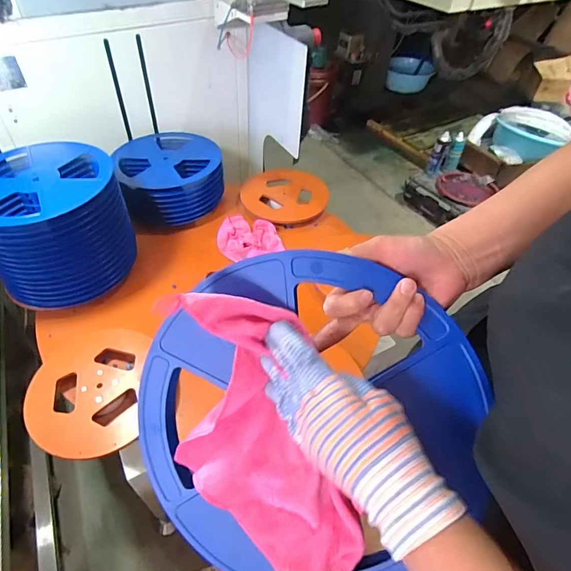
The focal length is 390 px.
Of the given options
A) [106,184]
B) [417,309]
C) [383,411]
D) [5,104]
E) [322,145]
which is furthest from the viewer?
[322,145]

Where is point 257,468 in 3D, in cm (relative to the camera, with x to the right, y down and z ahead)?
(-2.8, 16.9, 35.6)

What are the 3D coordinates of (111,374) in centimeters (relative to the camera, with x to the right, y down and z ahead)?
(-35.8, 18.0, 76.3)

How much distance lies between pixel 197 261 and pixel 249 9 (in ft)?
2.134

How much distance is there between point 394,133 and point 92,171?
2.304m

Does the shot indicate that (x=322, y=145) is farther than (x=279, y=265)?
Yes

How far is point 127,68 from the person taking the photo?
1.113 metres

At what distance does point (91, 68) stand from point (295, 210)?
2.331ft

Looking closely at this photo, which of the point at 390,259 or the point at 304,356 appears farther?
the point at 390,259

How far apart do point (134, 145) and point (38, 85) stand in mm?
286

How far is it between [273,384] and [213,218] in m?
0.894

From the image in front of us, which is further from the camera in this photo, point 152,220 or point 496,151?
point 496,151

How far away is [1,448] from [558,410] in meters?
0.940

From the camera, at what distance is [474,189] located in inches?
81.54

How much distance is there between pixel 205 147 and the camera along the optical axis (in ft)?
3.826

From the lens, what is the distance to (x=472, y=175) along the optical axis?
2.128 m

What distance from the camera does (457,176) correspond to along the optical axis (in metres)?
2.126

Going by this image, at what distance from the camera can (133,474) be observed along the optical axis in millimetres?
757

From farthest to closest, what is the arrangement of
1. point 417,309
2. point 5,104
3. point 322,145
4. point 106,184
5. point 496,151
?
point 322,145, point 496,151, point 5,104, point 106,184, point 417,309

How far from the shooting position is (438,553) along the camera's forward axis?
24.9cm

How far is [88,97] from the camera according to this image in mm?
1103

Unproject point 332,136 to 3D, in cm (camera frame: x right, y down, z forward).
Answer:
(31.8, -105.9, 276.9)

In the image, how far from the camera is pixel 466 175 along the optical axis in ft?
6.981
